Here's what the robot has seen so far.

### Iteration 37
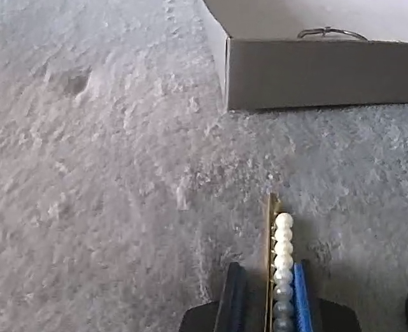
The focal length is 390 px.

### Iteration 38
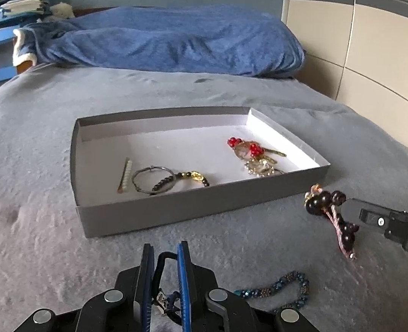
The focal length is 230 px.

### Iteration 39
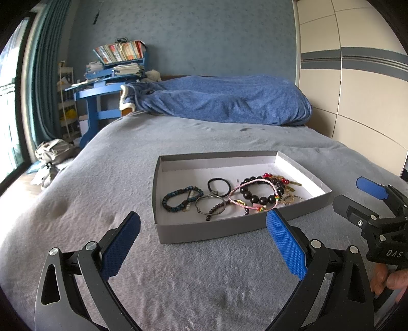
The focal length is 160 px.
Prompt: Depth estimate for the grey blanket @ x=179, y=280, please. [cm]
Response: Maybe 12.7 centimetres.

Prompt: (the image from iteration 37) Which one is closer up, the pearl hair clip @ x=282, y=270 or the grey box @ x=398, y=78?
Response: The pearl hair clip is in front.

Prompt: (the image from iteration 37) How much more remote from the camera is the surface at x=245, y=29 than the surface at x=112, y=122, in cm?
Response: Roughly 7.2 centimetres farther from the camera.

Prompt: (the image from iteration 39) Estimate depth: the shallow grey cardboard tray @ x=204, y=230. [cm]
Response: Roughly 16.5 centimetres from the viewpoint.

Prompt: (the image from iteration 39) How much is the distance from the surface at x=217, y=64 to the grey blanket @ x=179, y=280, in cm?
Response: It's about 190.7 centimetres.

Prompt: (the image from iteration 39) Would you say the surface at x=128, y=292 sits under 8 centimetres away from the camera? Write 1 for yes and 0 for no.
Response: 0

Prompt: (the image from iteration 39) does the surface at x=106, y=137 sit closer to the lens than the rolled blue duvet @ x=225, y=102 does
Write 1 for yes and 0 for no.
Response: 1

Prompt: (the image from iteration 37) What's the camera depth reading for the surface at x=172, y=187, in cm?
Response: 14.6 centimetres.

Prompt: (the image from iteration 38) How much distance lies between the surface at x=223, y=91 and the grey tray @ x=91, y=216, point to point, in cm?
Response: Just about 56.6 centimetres.

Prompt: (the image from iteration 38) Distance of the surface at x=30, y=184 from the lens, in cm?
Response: Roughly 21.0 centimetres from the viewpoint.

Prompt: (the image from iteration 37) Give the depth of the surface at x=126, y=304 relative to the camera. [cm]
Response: 11.0 centimetres.

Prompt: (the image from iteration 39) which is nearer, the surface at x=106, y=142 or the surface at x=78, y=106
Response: It's the surface at x=106, y=142.

